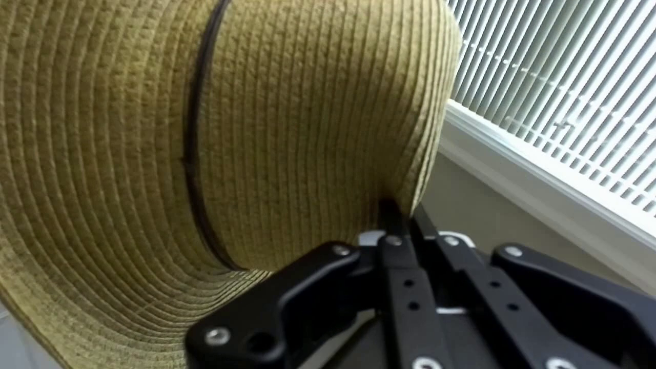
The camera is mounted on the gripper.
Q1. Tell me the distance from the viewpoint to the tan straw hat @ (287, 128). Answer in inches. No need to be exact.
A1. 6

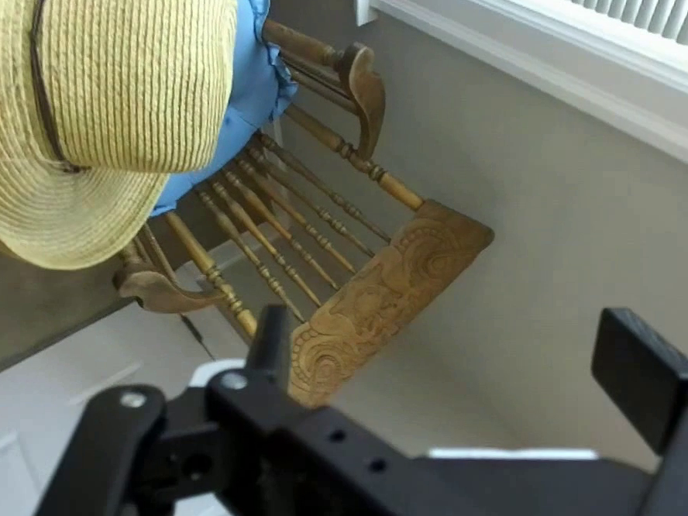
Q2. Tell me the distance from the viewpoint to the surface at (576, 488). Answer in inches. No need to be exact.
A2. 3

